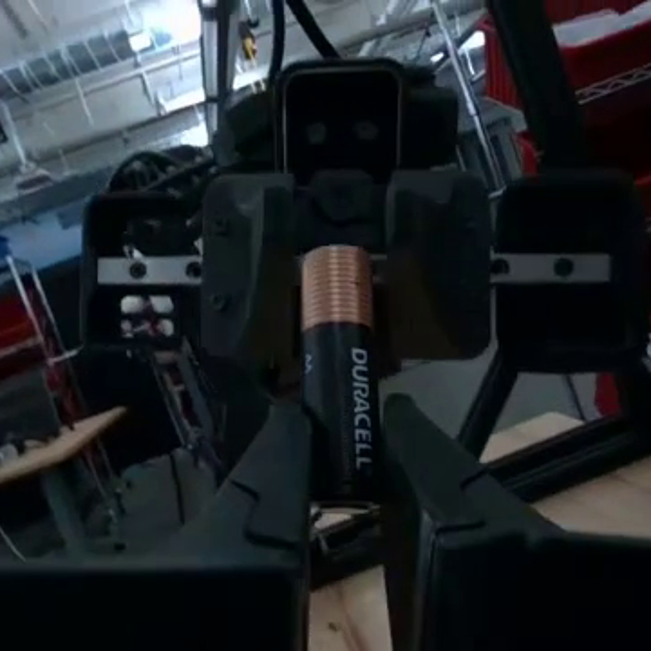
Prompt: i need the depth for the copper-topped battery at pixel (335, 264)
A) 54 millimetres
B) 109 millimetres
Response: B) 109 millimetres

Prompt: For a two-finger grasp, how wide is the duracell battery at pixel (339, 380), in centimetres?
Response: 1.2 centimetres

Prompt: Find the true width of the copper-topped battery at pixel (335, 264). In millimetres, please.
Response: 13 millimetres

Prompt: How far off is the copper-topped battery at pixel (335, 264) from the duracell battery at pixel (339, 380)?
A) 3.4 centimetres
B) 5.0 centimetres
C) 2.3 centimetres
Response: C) 2.3 centimetres

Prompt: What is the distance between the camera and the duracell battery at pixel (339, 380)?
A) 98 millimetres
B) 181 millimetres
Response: A) 98 millimetres

